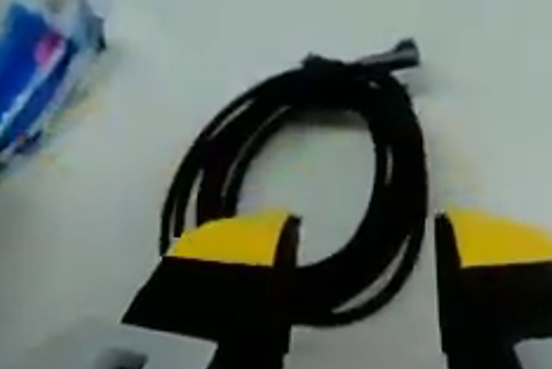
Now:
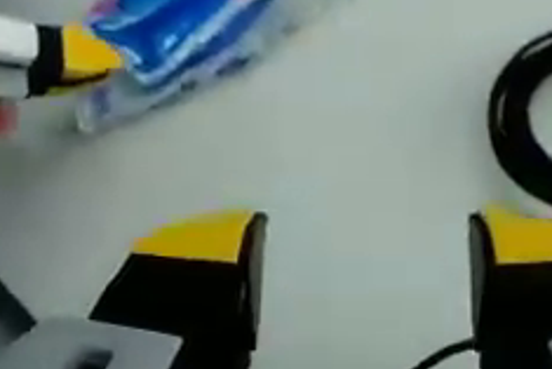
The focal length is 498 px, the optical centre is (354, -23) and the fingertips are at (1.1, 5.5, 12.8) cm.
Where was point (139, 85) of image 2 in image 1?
out of view
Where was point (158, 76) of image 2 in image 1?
out of view
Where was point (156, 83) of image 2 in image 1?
out of view
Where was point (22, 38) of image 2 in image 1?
out of view
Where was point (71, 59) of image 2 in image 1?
out of view
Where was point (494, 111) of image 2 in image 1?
[182, 192]
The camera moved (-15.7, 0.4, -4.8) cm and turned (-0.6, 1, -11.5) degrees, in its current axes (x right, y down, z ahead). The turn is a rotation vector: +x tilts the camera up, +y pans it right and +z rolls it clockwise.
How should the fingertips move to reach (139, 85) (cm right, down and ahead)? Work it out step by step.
Match in image 1: out of view, so can't triangulate
Depth by eye: about 30.4 cm
Right of the camera: about -14.3 cm
Down from the camera: about 7.2 cm
From the fingertips = (right, down, depth) - fingertips = (-14.3, 7.2, 30.4) - (1.1, 5.5, 12.8) = (-15.4, 1.7, 17.6) cm
Would the fingertips close on that exact spot? no
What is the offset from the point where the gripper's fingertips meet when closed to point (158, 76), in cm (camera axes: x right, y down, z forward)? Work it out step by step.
Match in image 1: out of view, so can't triangulate
Depth by eye: about 30.3 cm
Right of the camera: about -12.8 cm
Down from the camera: about 6.4 cm
From the fingertips = (right, down, depth) - fingertips = (-12.8, 6.4, 30.3) - (1.1, 5.5, 12.8) = (-13.9, 0.9, 17.5) cm
Would the fingertips close on that exact spot? no
